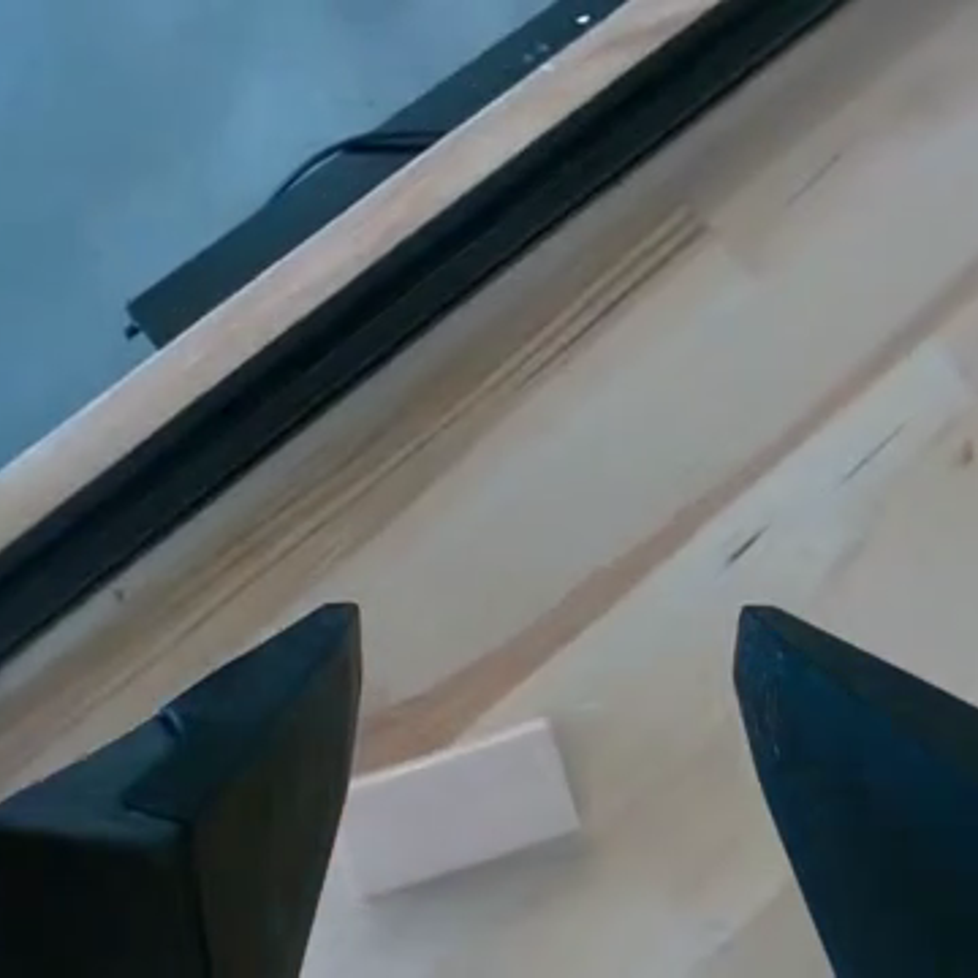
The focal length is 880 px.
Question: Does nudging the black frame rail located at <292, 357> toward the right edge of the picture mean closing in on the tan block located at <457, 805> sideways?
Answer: Yes

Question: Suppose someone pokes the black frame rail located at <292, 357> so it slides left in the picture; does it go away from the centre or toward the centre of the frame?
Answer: Away from the centre

